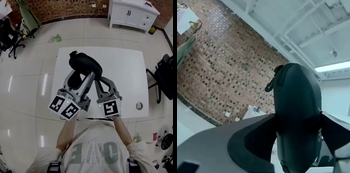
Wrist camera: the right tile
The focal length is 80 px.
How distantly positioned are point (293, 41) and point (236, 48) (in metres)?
1.586

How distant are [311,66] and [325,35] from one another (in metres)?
1.129

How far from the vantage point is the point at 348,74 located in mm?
1555

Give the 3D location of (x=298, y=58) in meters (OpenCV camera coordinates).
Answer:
(1.095, -0.915, 2.353)

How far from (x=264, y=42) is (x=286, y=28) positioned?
2.333ft

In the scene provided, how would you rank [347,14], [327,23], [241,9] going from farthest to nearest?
[241,9] → [327,23] → [347,14]

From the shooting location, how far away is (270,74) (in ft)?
7.206

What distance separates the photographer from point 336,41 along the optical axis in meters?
1.160

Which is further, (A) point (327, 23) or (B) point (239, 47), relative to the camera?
(B) point (239, 47)

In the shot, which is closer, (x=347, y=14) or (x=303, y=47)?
(x=347, y=14)

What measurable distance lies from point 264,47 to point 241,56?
2.167ft

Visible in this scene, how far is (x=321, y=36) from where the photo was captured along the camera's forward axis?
3.942 ft

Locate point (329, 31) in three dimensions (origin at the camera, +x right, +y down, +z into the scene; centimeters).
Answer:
(118.0, -107.0, 97.8)

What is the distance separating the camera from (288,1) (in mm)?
1151

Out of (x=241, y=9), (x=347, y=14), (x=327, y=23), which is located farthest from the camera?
(x=241, y=9)

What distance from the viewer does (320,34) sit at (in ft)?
3.841

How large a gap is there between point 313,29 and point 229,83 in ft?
7.482

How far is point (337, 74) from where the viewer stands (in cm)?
192.6

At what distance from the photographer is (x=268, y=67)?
2.184 meters

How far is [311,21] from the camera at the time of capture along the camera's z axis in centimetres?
120.5

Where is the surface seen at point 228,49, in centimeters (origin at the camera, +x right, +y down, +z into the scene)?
(-88.7, -82.7, 191.7)

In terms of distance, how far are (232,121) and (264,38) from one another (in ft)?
7.363

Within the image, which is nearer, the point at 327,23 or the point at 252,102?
the point at 327,23
